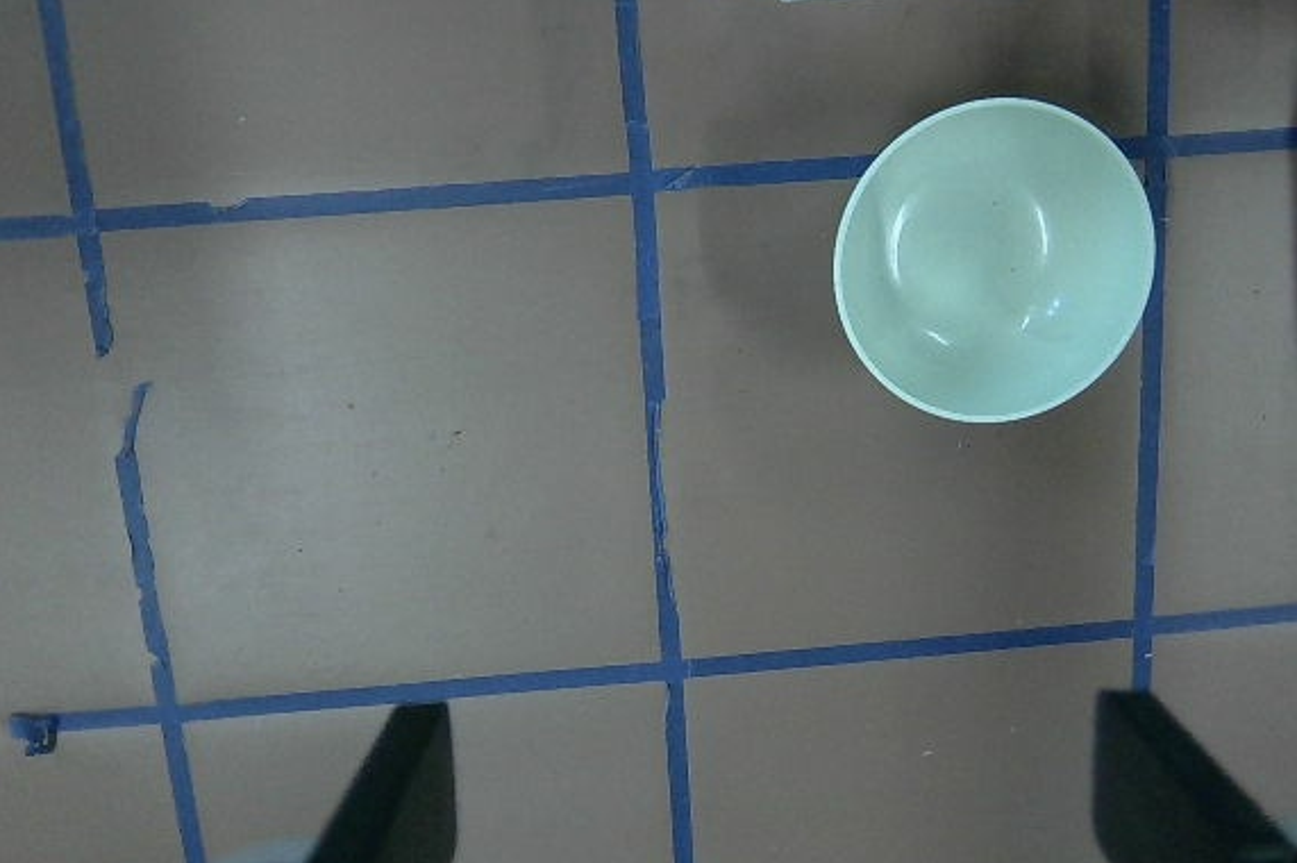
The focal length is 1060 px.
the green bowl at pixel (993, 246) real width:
13.6 centimetres
